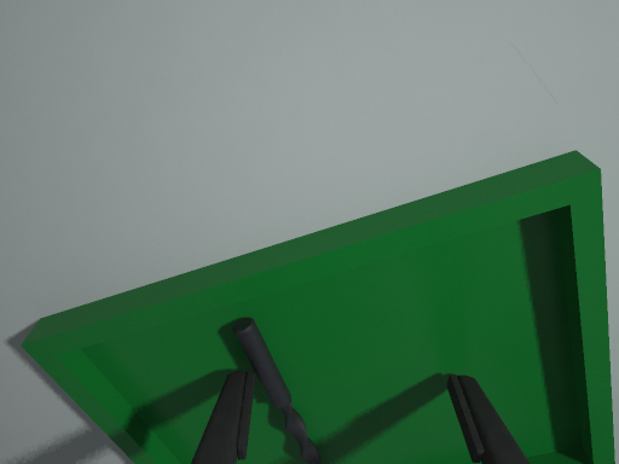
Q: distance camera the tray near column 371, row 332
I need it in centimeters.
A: 13.8
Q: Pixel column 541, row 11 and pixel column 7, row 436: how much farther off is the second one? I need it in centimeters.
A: 7.6
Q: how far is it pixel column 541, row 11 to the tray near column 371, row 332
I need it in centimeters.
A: 9.2
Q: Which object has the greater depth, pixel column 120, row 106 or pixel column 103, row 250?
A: pixel column 103, row 250
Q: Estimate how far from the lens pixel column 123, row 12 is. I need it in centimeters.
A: 9.6
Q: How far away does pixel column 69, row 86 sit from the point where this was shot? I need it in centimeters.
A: 10.4
